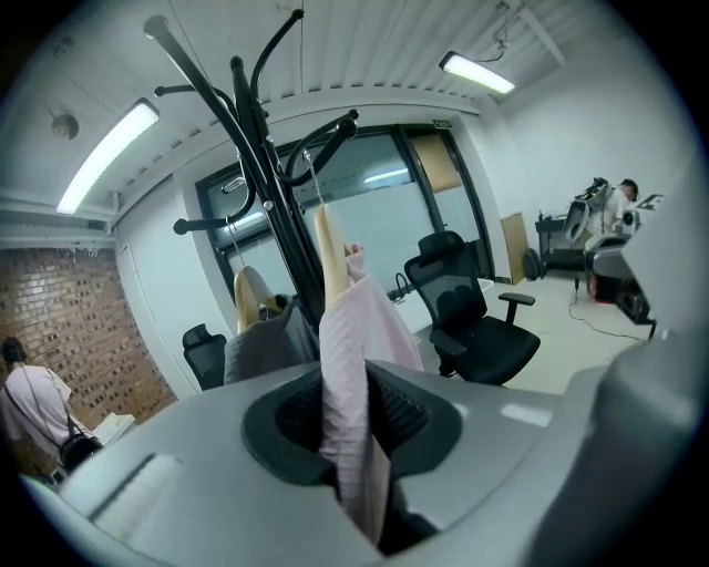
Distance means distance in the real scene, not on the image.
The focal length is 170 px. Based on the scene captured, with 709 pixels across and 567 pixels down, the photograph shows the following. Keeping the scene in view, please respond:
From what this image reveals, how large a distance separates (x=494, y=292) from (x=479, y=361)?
94.9 centimetres

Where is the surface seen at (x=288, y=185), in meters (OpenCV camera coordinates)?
(-0.078, -0.125, 0.191)

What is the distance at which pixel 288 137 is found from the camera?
1.397 m

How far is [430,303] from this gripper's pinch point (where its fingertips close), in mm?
1032

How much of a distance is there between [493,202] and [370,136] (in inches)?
74.48

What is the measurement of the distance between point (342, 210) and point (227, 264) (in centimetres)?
138.1

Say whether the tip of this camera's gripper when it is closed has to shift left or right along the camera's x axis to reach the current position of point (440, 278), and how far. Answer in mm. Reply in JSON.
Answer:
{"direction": "right", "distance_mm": 586}

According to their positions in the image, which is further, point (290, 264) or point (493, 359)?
point (493, 359)

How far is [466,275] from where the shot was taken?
100.1 centimetres

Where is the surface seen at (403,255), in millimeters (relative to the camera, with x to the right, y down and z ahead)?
(657, -324, 1951)

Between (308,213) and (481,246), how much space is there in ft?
8.402

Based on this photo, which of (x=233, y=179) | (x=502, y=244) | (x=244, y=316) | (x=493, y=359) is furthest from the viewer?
(x=502, y=244)

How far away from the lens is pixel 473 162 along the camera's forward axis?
1746mm

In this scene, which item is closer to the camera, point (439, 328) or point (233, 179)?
point (439, 328)

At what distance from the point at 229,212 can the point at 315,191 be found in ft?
3.252

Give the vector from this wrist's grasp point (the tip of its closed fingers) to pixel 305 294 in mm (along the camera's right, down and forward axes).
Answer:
(-64, -38, 98)

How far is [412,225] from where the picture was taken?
1922 millimetres

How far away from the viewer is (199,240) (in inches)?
49.85

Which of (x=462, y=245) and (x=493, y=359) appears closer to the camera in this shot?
(x=493, y=359)

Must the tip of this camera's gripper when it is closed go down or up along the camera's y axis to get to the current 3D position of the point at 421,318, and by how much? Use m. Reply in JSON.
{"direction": "down", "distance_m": 0.249}

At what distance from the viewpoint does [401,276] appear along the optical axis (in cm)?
183.8

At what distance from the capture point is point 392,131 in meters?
1.738

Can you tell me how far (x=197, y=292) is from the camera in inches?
48.41

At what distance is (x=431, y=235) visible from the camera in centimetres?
100.1

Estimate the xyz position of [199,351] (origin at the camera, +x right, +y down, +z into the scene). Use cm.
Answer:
(-135.5, 63.4, 114.9)

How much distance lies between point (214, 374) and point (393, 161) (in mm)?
3067

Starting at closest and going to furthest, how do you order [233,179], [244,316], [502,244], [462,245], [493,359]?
[244,316]
[493,359]
[462,245]
[233,179]
[502,244]
